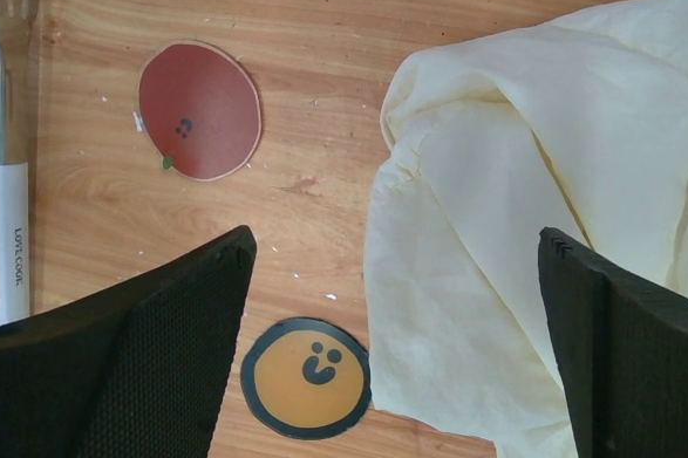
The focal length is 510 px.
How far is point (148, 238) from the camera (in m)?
0.33
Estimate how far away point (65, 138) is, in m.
0.33
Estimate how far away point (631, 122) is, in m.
0.19
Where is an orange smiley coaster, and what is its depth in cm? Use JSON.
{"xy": [305, 377], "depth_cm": 32.5}
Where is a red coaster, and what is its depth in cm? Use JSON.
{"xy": [201, 109], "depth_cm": 31.3}
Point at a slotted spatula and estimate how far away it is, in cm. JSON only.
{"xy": [5, 130], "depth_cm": 33.4}
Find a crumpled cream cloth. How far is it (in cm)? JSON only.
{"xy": [652, 154], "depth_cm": 19.1}
